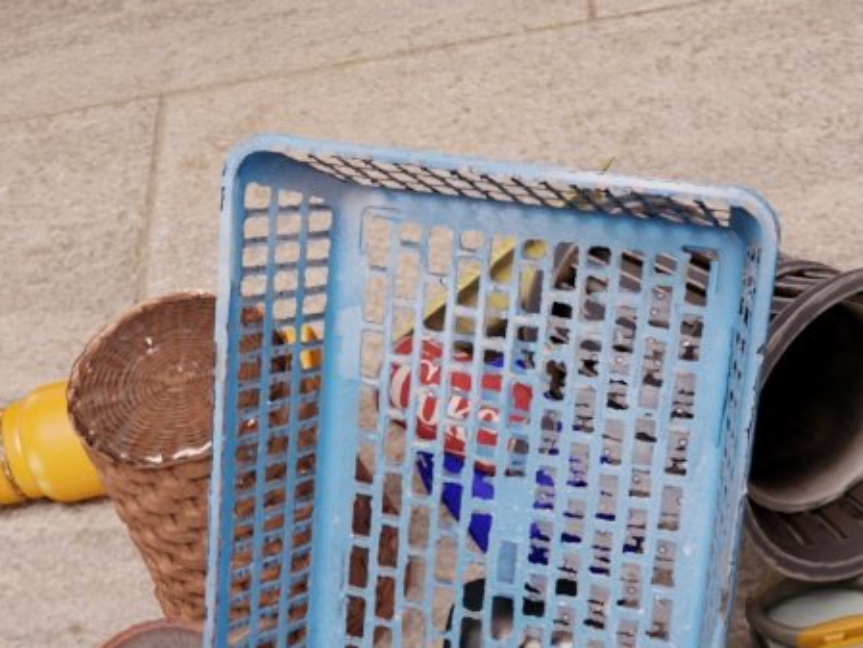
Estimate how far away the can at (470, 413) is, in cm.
97.2
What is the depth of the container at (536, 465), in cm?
102.2
